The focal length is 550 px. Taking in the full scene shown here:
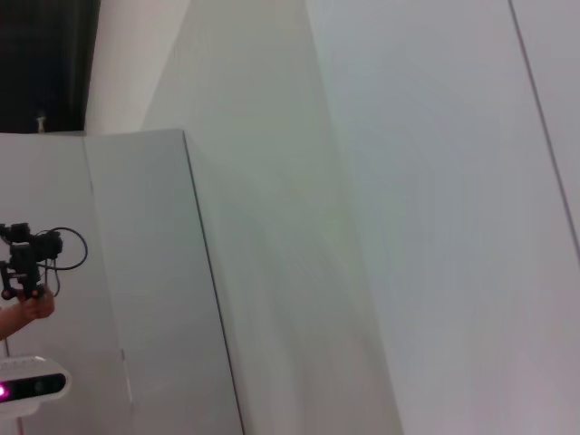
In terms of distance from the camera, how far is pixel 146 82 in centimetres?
248.7

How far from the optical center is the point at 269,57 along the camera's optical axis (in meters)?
1.33

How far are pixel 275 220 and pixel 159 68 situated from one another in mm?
1118

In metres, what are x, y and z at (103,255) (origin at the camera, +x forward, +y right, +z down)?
(1.995, -0.694, 0.130)

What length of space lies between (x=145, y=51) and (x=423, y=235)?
2.01 meters

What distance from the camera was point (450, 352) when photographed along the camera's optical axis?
28.76 inches

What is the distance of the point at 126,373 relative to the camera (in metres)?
1.95

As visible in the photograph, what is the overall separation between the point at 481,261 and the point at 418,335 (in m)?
0.19

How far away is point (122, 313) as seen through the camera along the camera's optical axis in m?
1.98

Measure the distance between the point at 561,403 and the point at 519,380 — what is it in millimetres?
56

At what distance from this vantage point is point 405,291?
80.3 centimetres

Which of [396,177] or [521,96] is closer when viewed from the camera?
[521,96]

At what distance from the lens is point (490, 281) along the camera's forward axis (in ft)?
2.11

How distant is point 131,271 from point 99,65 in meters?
2.00

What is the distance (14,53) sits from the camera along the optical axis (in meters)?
4.61

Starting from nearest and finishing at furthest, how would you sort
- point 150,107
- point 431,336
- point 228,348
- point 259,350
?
point 431,336 → point 259,350 → point 228,348 → point 150,107

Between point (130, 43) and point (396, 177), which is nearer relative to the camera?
point (396, 177)

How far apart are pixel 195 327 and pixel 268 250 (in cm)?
66.0

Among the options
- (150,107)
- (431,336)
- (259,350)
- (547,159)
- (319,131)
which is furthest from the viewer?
(150,107)

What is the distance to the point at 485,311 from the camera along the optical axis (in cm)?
66.0

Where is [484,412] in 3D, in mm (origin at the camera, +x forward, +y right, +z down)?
(691, 235, 242)

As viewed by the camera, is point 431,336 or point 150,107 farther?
point 150,107

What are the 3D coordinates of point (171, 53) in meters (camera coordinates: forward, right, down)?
(2.083, -0.468, -0.627)
